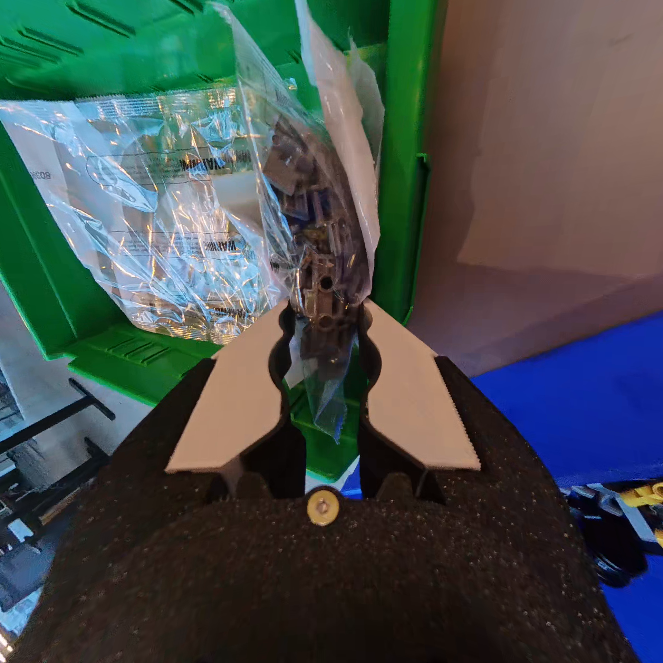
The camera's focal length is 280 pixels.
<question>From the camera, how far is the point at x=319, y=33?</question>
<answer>0.090 meters</answer>
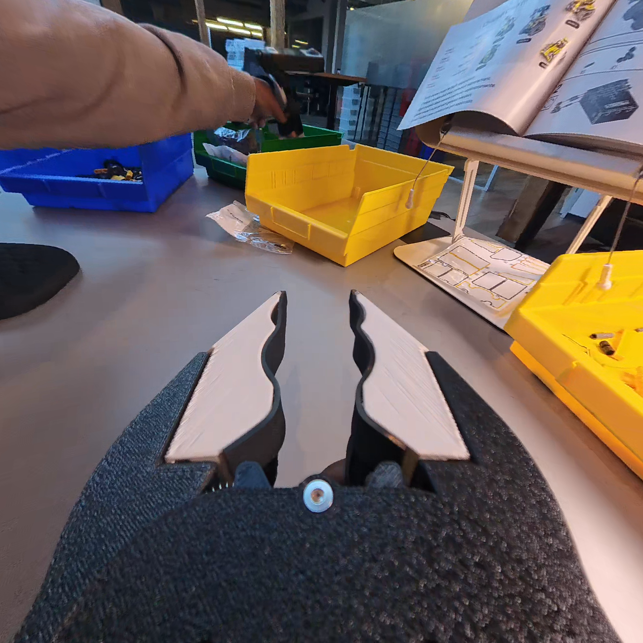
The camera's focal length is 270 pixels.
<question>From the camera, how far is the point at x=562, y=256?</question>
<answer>0.223 meters</answer>
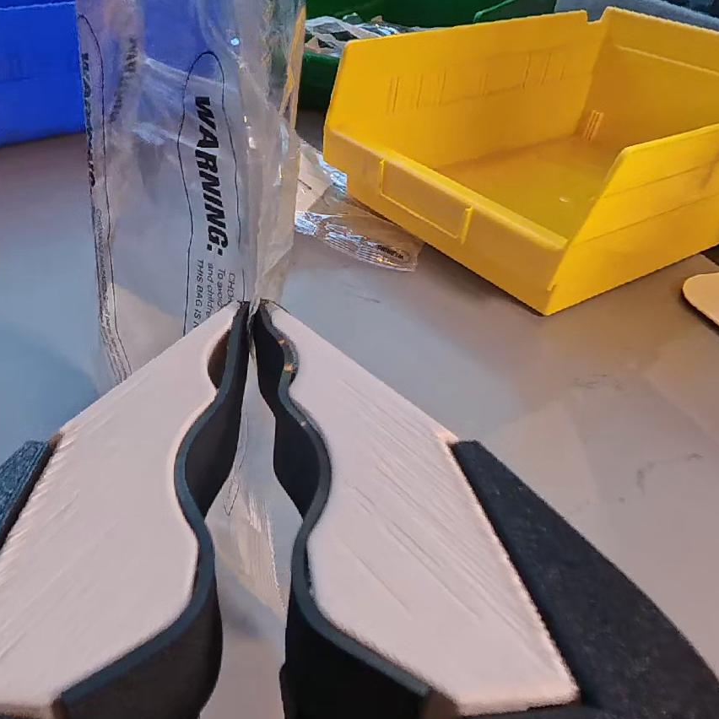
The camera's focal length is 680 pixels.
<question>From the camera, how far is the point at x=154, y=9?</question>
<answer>0.138 meters</answer>
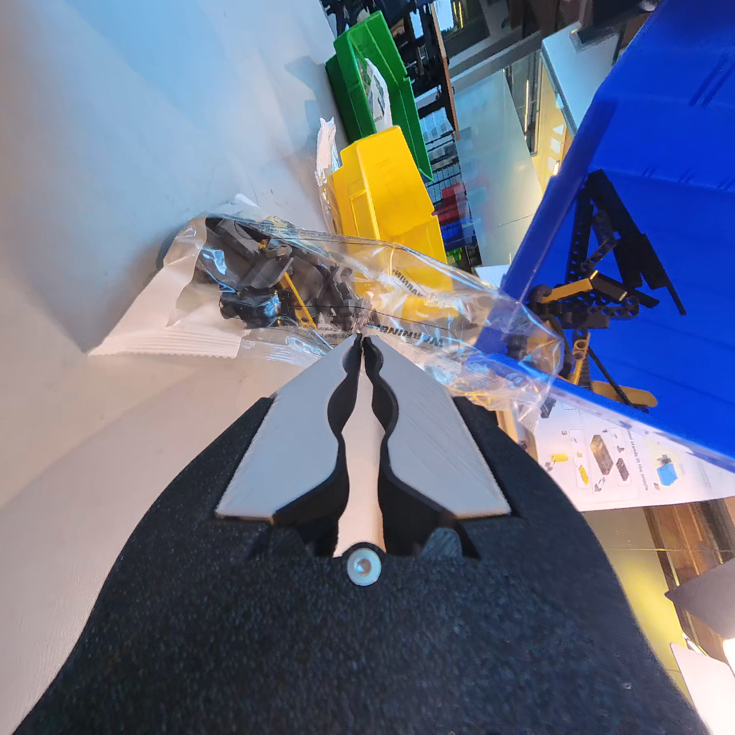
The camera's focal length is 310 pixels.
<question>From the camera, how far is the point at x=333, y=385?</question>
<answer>0.100 meters</answer>
